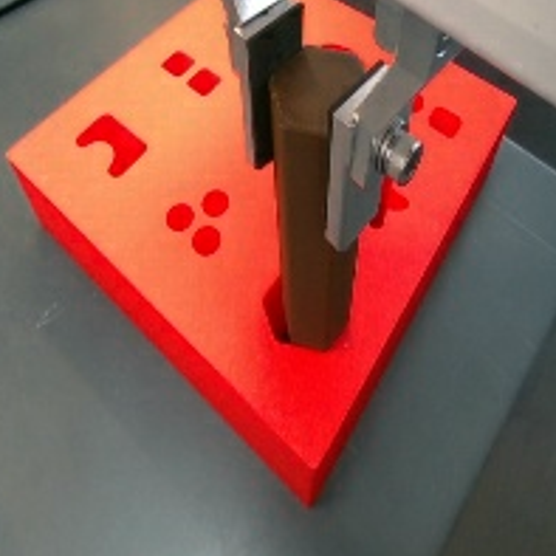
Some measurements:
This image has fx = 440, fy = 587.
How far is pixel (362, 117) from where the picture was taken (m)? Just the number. 0.109
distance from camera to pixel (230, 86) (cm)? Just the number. 28.9
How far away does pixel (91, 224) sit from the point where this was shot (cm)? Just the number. 23.9
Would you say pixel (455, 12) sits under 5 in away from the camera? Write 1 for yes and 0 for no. 1
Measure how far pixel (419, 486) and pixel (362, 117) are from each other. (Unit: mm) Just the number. 170
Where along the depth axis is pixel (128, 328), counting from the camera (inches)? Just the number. 10.6
